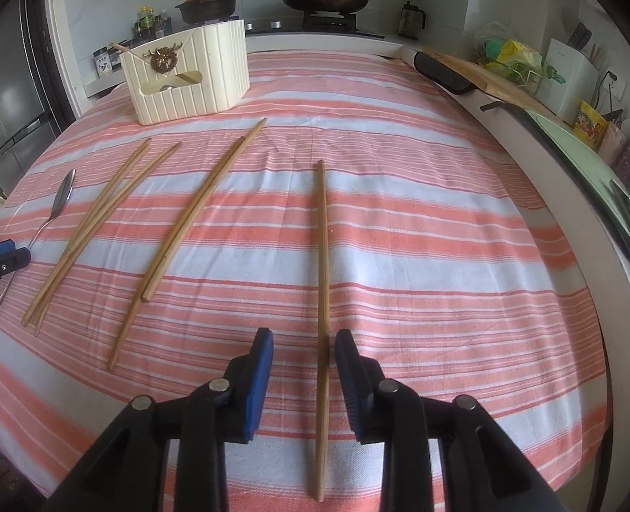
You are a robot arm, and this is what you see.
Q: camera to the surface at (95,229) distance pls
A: 16.9 cm
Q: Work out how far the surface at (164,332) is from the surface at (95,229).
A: 13.2 cm
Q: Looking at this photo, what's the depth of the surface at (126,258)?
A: 15.6 cm
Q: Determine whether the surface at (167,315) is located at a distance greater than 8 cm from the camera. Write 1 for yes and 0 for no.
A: 1
